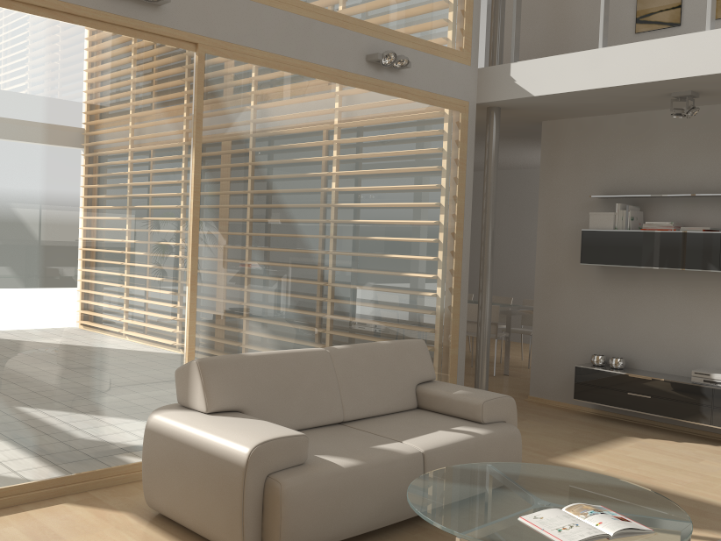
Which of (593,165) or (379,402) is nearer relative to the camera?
(379,402)

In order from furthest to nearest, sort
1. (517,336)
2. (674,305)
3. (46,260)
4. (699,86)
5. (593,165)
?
1. (517,336)
2. (593,165)
3. (674,305)
4. (699,86)
5. (46,260)

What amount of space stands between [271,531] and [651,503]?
5.52ft

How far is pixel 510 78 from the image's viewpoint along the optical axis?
643cm

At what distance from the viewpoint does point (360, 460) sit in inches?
148

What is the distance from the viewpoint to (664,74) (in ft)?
18.1

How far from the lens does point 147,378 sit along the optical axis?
4660mm

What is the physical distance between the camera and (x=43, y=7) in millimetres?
4105

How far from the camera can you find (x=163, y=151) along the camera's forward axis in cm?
465

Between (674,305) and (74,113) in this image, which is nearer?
(74,113)

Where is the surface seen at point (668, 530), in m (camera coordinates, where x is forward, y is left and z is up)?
(3.13, -1.23, -1.04)

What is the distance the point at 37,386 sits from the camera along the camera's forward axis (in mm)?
4197

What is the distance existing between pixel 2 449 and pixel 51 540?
26.5 inches

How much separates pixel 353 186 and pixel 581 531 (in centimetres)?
329

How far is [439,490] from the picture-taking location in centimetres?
351

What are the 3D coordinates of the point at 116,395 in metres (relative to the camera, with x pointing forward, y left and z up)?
(4.52, 1.42, -0.73)

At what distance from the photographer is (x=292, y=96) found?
5.28m

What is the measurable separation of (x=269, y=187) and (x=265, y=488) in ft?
7.55

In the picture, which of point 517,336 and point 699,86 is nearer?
point 699,86

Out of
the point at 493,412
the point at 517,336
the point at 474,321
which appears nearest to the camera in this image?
the point at 493,412

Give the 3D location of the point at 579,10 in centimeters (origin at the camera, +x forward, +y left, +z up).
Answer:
(720, -203, 241)

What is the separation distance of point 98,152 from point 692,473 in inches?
171

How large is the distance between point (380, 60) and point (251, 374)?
273 cm
